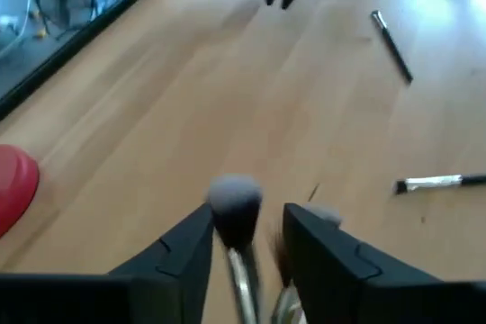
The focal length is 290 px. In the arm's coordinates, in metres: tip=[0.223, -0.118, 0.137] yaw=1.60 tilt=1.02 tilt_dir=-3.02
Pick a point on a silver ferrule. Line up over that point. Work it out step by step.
Silver ferrule: pixel (417, 184)
Spot straight below the gripper: (255, 309)
Error right in the image ~ 0.154 m
Error up in the image ~ 0.096 m
Image right, in the arm's axes = (cos(yaw), sin(yaw)) = (cos(1.60), sin(1.60)) = (-0.029, 1.000)
Image up, in the arm's axes = (-sin(yaw), cos(yaw)) = (-1.000, -0.029)
Move = error right * image right + error up * image up = 0.154 * (-0.029, 1.000) + 0.096 * (-1.000, -0.029) = (-0.100, 0.151) m
Target = tip + move = (0.223, -0.118) + (-0.100, 0.151) = (0.123, 0.033) m
Distance to move = sqrt((-0.100)**2 + 0.151**2) = 0.181 m
Lined up before moving (within 0.02 m)? 0.181 >= 0.02, so no
